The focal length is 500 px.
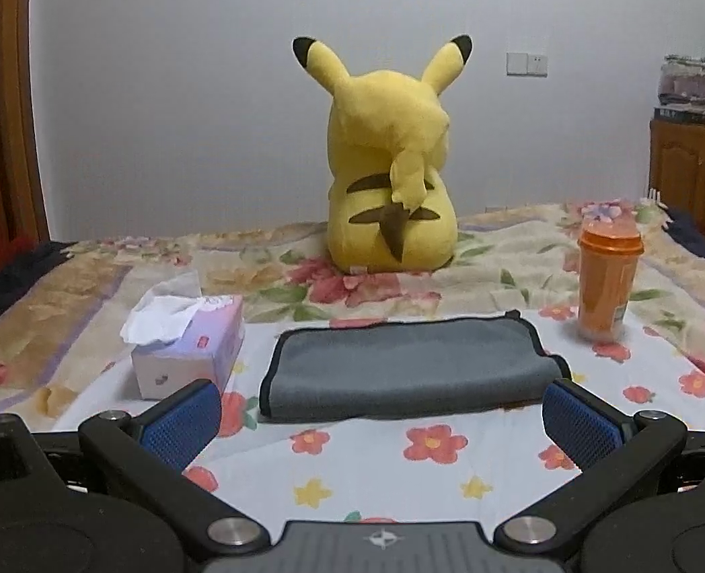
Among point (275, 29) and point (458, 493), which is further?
point (275, 29)

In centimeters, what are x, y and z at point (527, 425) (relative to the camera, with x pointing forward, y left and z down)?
(41.6, -15.4, 12.5)

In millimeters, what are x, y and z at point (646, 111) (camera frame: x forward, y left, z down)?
(1734, -1215, -724)

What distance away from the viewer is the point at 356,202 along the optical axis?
0.839m

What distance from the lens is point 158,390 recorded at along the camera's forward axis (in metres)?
0.476

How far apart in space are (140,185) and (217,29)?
2.136 feet

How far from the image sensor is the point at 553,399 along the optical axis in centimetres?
13.1

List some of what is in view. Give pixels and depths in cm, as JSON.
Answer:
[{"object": "folded grey cloth towel", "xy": [407, 364], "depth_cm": 50.8}]

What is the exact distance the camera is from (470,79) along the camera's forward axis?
1699 millimetres

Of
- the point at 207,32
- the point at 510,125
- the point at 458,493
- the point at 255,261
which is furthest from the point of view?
the point at 510,125

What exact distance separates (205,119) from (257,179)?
299 millimetres

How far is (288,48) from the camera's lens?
163.4cm

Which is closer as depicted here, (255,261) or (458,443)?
(458,443)

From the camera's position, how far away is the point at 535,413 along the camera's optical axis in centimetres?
43.4

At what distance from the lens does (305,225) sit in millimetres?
1119

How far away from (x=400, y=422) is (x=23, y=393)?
0.436 m

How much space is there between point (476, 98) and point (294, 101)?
0.668 metres

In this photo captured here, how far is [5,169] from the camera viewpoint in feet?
2.629
